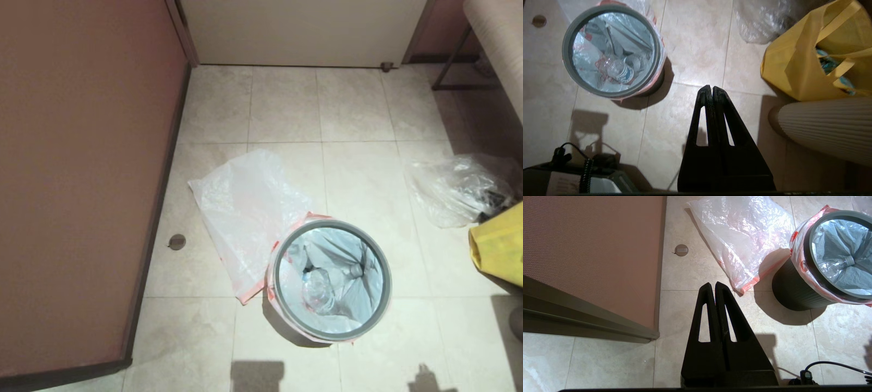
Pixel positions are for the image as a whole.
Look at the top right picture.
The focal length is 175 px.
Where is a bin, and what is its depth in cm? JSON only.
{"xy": [566, 61], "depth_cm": 46.9}
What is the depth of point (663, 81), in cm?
76.0
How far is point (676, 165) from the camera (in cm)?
72.8
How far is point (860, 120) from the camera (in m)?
0.32
